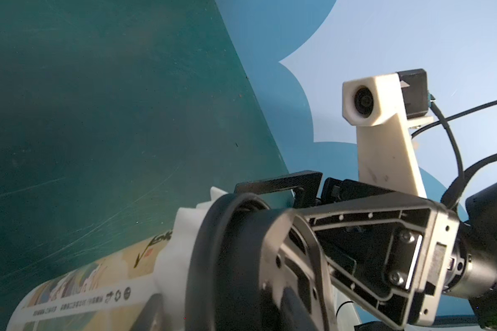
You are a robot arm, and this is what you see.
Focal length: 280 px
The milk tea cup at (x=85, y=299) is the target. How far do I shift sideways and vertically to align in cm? 6.0 centimeters to the left and 2.9 centimeters down, then it's aligned.
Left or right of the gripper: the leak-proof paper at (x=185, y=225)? Left for the leak-proof paper at (x=185, y=225).
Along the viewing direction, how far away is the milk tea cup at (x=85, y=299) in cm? Roughly 12.2 centimeters.
